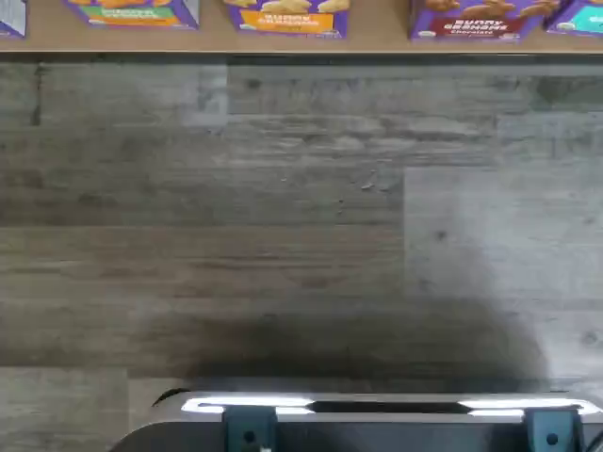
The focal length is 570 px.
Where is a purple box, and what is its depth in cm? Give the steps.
Position in the image: (300, 18)
Edge pixels: (232, 19), (347, 19)
Size in pixels = 347 - 232 = 115 px
Actual size ≈ 13.6 cm
Distance from the camera = focal length · actual size / size in pixels = 570 · 13.6 / 115 = 67.4 cm
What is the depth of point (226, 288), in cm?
79.9
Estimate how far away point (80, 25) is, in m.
0.722
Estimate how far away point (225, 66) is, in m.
0.797
